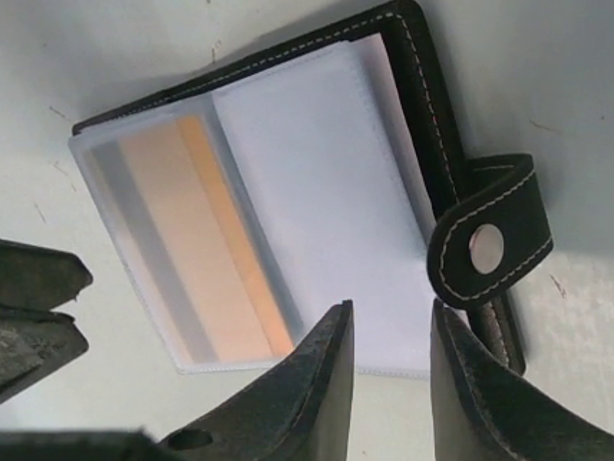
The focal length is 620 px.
Query: Do we move right or left to line up with the black wallet seen at (x=491, y=236)?
Result: right
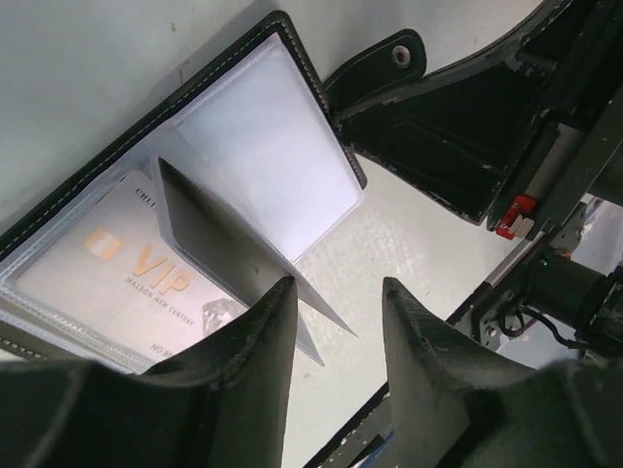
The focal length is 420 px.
Query: Do we move right or left to line up with the pale VIP-printed card seen at (x=109, y=275)?
Result: left
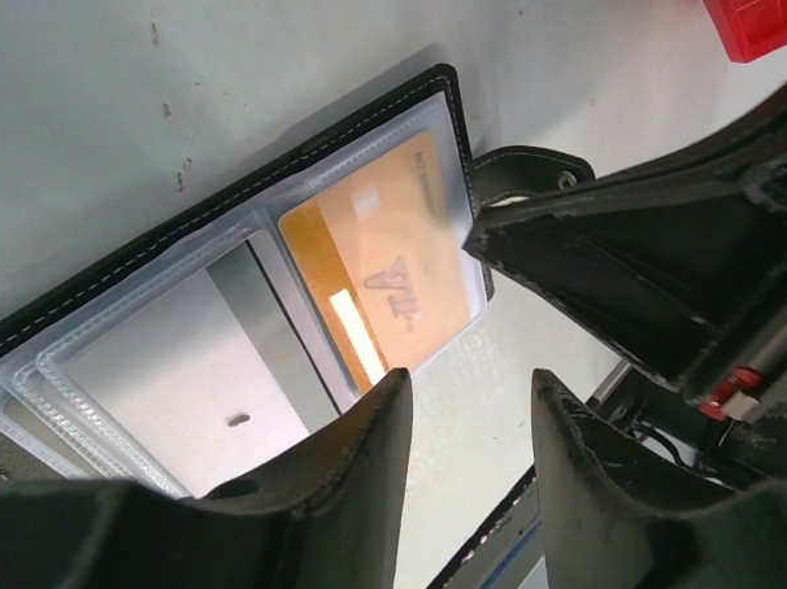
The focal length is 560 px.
Query: Do we move right or left to line up with the red bin seen at (x=761, y=25)?
Result: right
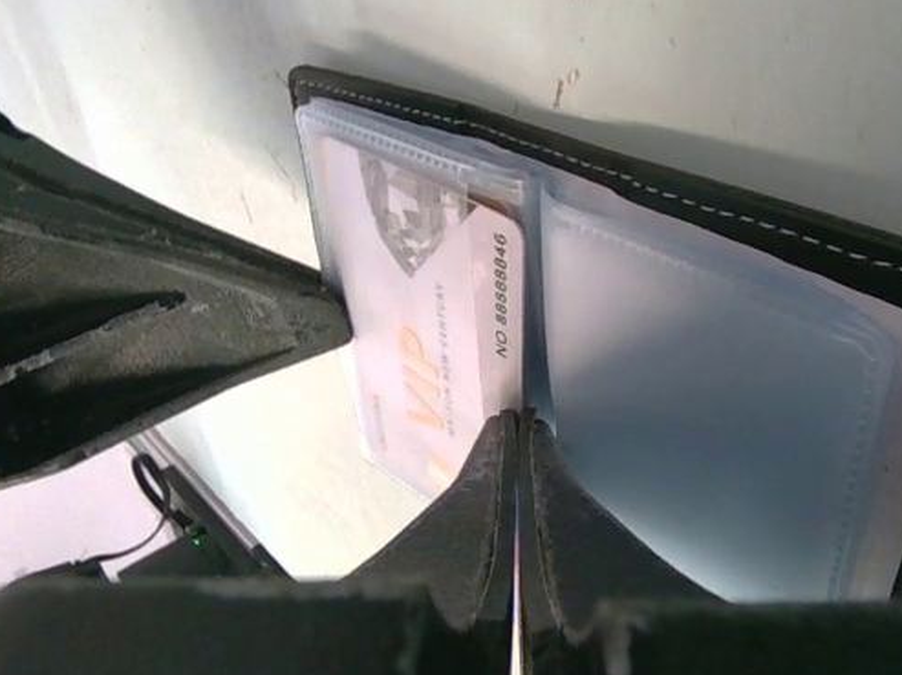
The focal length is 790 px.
Query: Do we move right or left to line up with the pale VIP-printed card seen at (x=425, y=247)?
Result: left
